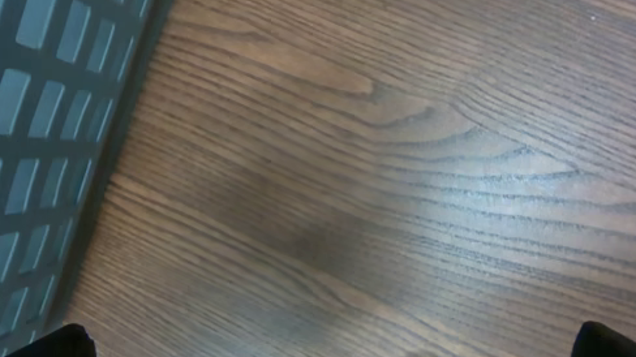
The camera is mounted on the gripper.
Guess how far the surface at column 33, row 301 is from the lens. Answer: about 23.6 cm
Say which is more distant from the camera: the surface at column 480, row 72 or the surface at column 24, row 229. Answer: the surface at column 480, row 72
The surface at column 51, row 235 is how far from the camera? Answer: about 23.0 cm
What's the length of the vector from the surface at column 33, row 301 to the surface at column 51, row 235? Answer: about 4.3 cm
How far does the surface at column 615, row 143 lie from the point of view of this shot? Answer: about 25.6 cm
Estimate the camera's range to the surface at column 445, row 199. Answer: about 26.5 cm
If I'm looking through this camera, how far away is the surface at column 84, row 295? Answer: about 28.9 cm
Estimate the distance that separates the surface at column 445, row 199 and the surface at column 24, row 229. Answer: about 23.2 cm
